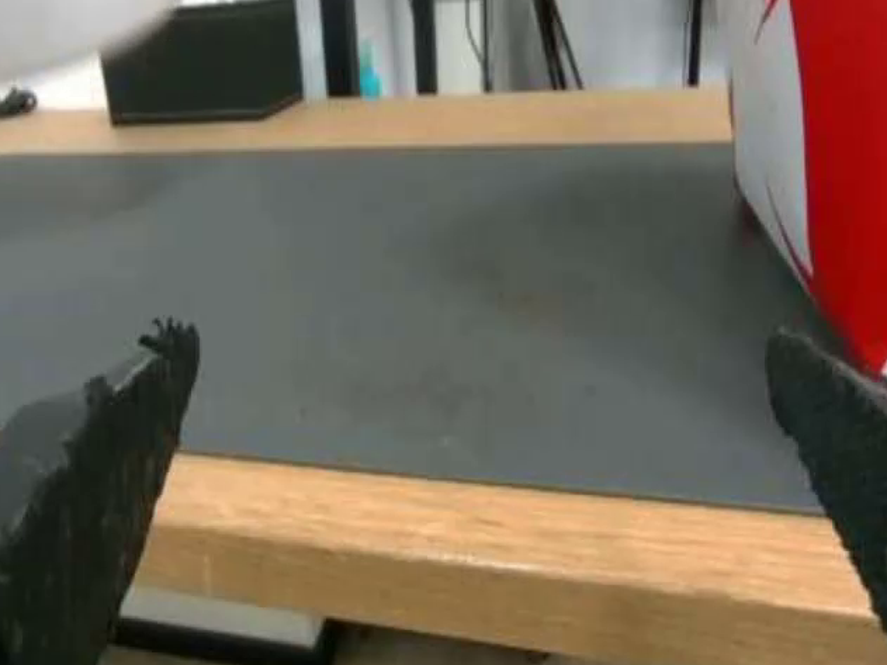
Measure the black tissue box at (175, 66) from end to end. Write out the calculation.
Real size ~ 22.7 cm
Endpoints: (103, 73), (298, 55)
Size in pixels = sqrt((298 - 103)**2 + (73 - 55)**2) = 196 px
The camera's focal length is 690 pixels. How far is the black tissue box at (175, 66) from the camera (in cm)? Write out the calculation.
Depth = focal length * real size / size in pixels = 690 * 22.7 / 196 = 79.9 cm
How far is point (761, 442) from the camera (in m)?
0.257
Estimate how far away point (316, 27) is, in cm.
114.3
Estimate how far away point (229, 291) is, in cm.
39.0
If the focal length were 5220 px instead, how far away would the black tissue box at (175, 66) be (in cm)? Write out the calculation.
Depth = focal length * real size / size in pixels = 5220 * 22.7 / 196 = 604.6 cm
